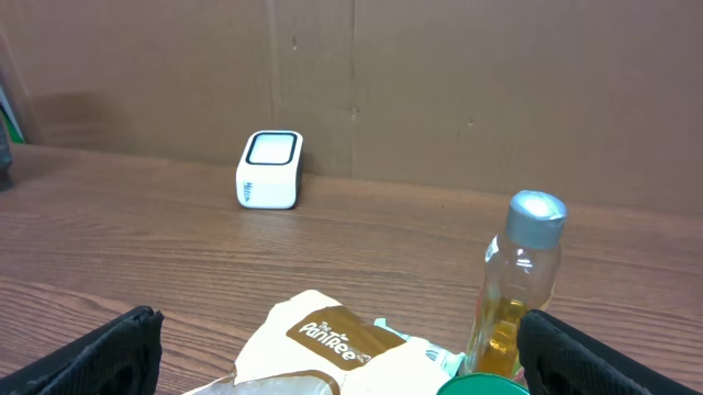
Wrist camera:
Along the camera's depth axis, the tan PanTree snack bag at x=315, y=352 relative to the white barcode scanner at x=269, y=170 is closer.
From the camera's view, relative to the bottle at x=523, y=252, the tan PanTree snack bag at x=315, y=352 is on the left.
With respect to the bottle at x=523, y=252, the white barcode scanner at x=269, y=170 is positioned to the left in the frame.
